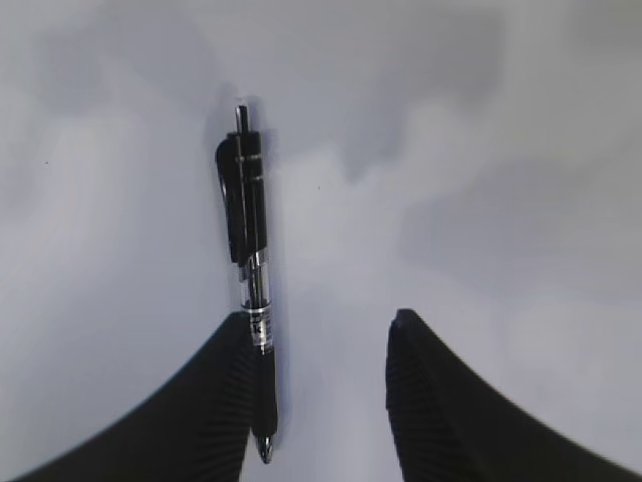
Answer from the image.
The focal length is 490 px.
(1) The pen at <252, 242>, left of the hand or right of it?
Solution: For the pen at <252, 242>, it's left.
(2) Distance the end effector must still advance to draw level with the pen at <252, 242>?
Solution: About 6.1 centimeters, forward only.
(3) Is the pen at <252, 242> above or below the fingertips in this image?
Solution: The pen at <252, 242> appears above the fingertips in the image.
